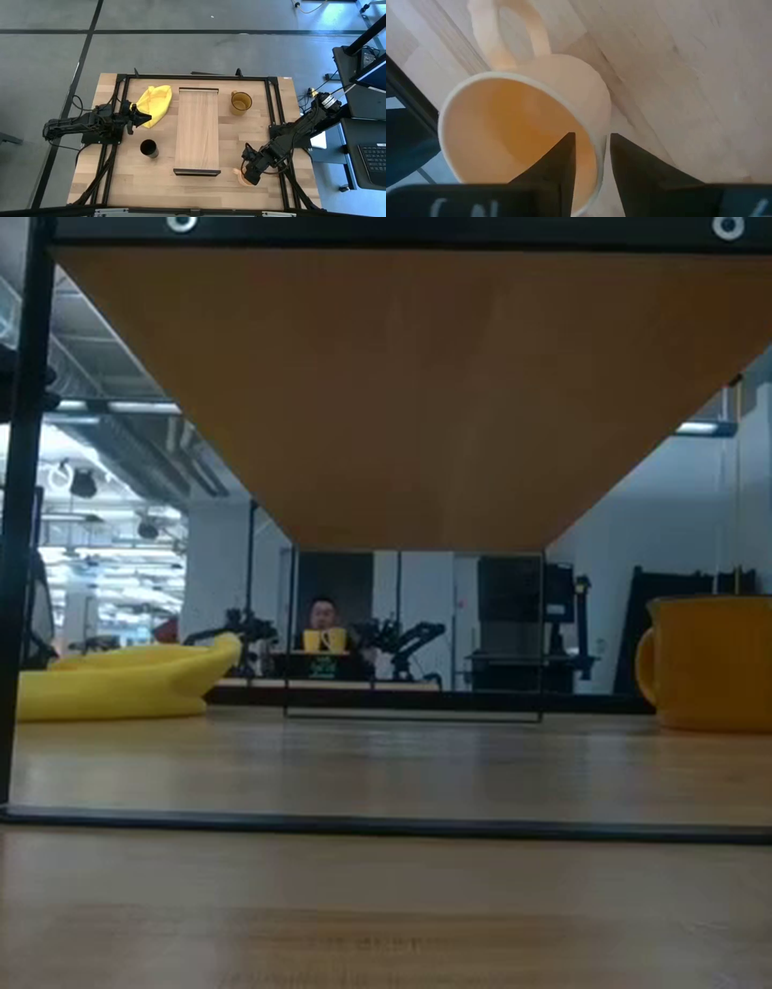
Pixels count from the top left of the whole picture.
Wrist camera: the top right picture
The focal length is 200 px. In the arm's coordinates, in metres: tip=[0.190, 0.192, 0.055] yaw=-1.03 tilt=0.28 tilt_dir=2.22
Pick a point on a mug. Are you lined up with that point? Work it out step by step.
Mug: at (525, 114)
Where the gripper would land: (612, 101)
Offset right in the image ≈ -0.068 m
Offset up in the image ≈ -0.008 m
Image right, in the arm's axes = (cos(yaw), sin(yaw)) = (cos(-1.03), sin(-1.03)) = (0.515, -0.857)
Image up, in the arm's axes = (-sin(yaw), cos(yaw)) = (0.857, 0.515)
Move = offset right × image right + offset up × image up = -0.068 × (0.515, -0.857) + (-0.008) × (0.857, 0.515) = (-0.042, 0.054) m
Goal = tip + move = (0.190, 0.192) + (-0.042, 0.054) = (0.148, 0.246) m
Distance to move = √((-0.042)² + 0.054²) = 0.068 m
Lined up (within 0.02 m)? 0.068 ≥ 0.02, so no
